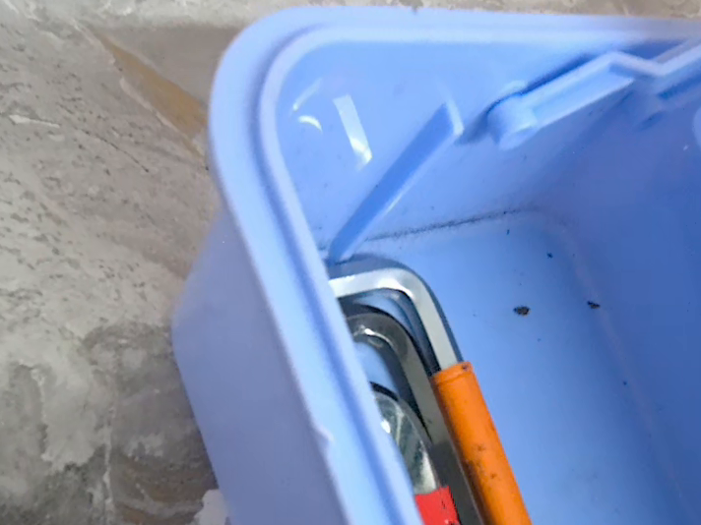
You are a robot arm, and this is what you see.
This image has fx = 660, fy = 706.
Input: Let me know the depth of the spot at pixel 428,338. Say it as you would aloud.
Output: Sixteen centimetres.
Input: What's the z-distance of the spot at pixel 428,101 from the camera? Say it as you would aloud.
Output: Fourteen centimetres.
Input: How far does the spot at pixel 44,497 lie from the point of view of this shot? Say it as you would aloud.
Output: Twelve centimetres.
Input: Please verify whether the lens is less than 6 centimetres from the spot at pixel 221,459.
Output: No.
Input: If you stretched a string from the spot at pixel 636,392 straight to the spot at pixel 513,428, how long would it be? Say it as you would aloud.
Output: Five centimetres.
Input: Order the spot at pixel 636,392 and the spot at pixel 186,273 by distance to the camera: which is closest?
Output: The spot at pixel 186,273.
Input: How far from the camera would you say the spot at pixel 513,428 is? Say it as you would aloud.
Output: Eighteen centimetres.
Input: Can you measure the spot at pixel 428,338 to the spot at pixel 44,497? Say it as you would aloud.
Output: Nine centimetres.
